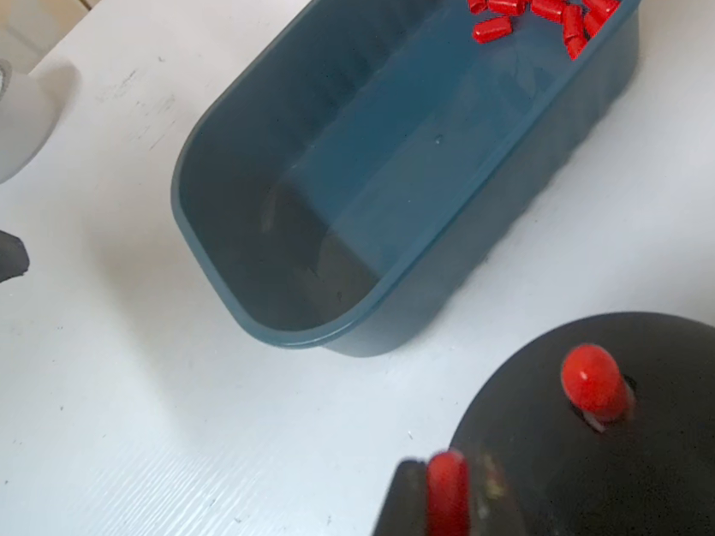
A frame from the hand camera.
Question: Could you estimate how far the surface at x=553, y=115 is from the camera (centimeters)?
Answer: 22.6 cm.

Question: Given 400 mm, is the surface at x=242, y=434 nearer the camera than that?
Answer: Yes.

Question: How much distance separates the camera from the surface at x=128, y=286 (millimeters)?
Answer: 410 mm.

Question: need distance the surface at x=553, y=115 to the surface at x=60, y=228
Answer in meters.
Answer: 0.396 m.

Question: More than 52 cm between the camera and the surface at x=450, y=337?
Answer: No.

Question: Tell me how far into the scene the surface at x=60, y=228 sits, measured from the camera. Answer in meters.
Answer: 0.477 m.

